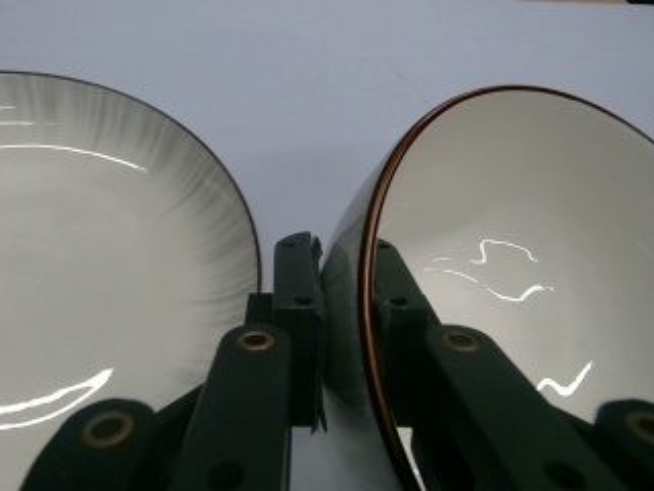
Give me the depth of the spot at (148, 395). It's 15.4 cm away.
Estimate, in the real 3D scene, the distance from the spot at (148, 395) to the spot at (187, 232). ~6.9 cm
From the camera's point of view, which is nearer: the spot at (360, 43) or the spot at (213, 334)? The spot at (213, 334).
